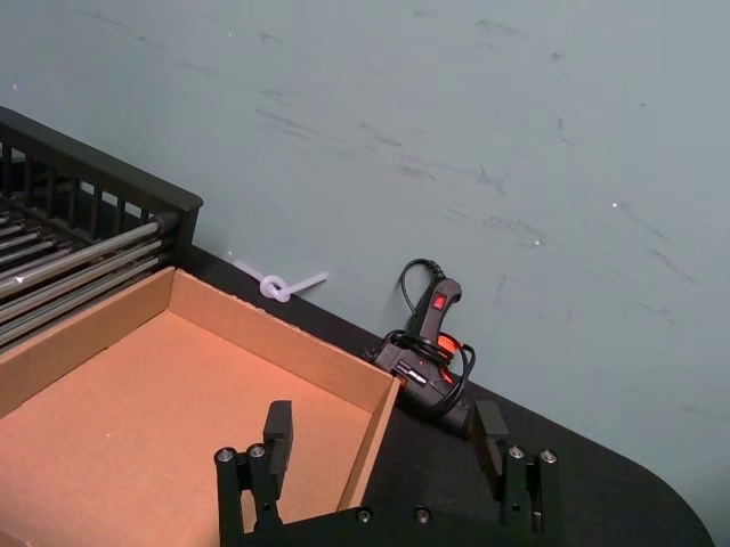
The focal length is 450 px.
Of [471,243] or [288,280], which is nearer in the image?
[471,243]

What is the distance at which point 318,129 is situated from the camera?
1.273ft

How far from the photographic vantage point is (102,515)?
8.69 inches

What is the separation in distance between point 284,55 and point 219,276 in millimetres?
210

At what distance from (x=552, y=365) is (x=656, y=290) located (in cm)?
10.4

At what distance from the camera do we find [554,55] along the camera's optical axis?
0.315m

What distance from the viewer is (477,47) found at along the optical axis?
1.079 feet

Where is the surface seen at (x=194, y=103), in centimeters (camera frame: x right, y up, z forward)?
(-16.2, 16.6, 41.8)

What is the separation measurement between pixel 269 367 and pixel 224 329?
0.048 meters

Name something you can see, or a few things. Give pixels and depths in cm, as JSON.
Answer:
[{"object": "brown box", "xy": [137, 409], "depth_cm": 27.9}]

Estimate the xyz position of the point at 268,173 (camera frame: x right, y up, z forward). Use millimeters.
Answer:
(-92, 99, 418)

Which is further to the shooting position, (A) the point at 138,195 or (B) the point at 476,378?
(B) the point at 476,378

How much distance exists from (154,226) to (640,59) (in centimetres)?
35.6

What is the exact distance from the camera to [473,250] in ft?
1.252

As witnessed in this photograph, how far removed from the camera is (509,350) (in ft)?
1.323

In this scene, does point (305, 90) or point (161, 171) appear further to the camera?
point (161, 171)

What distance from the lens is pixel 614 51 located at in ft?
0.997

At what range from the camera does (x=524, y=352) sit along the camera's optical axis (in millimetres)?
400
